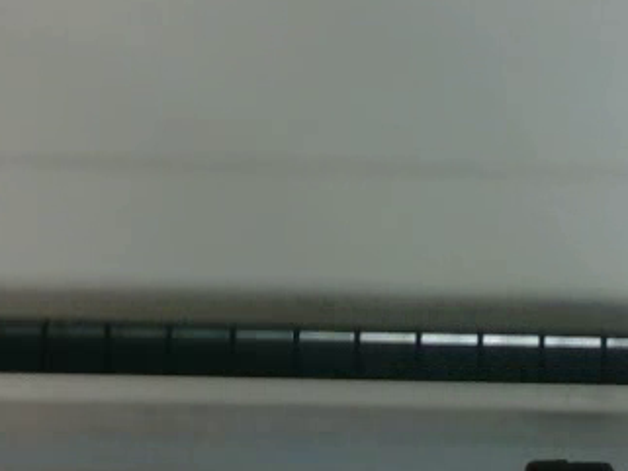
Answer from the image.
**the depth at the surface at x=484, y=294?**
0.19 metres.

**Now find how far the surface at x=222, y=42 is from the surface at x=619, y=36.**
0.07 metres.

**What's the depth of the surface at x=619, y=36 in this frame?**
0.20 metres.

**Compute the norm of the vector from the surface at x=270, y=235 to the surface at x=143, y=36.**
0.04 metres.

**What is the depth value of the surface at x=143, y=36?**
0.20 metres.

